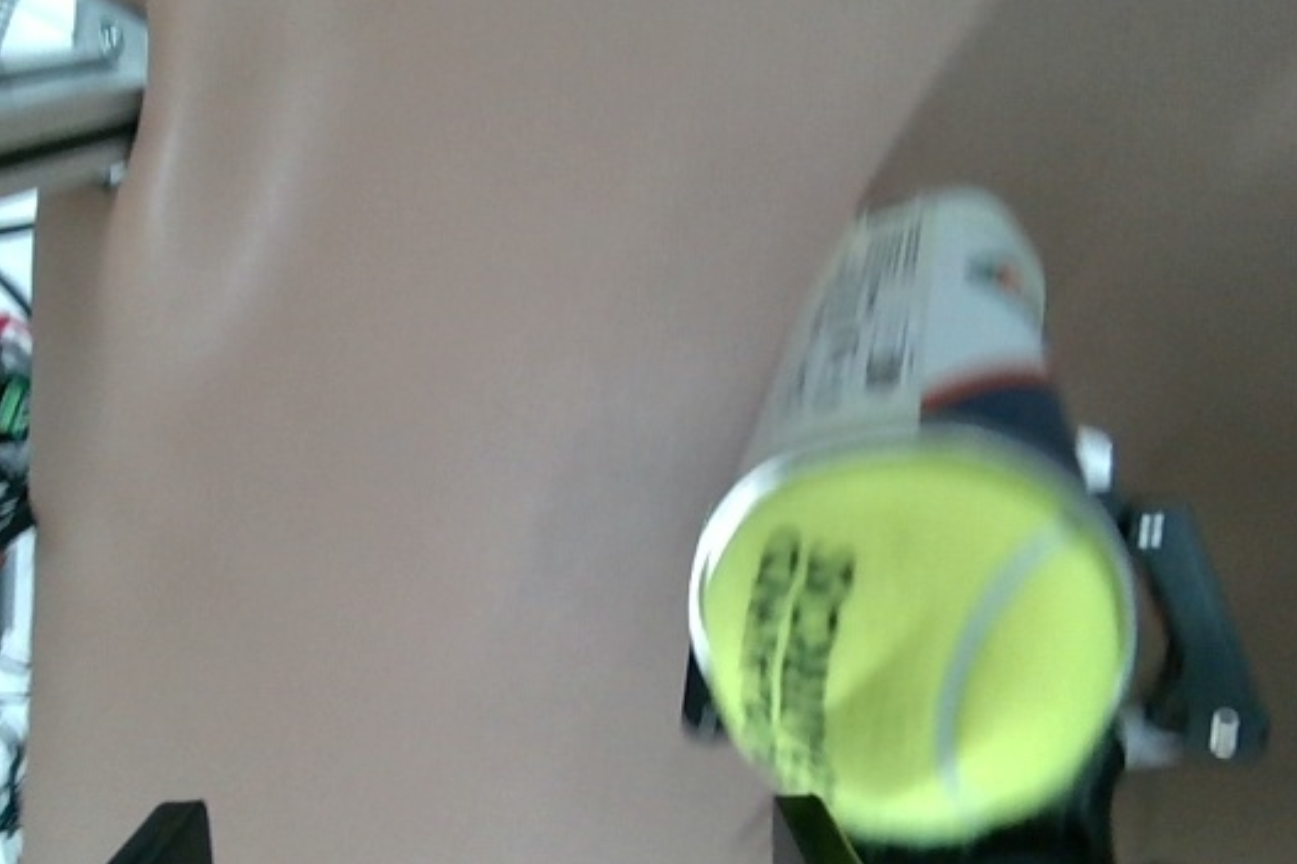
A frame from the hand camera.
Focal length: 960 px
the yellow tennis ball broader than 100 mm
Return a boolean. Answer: False
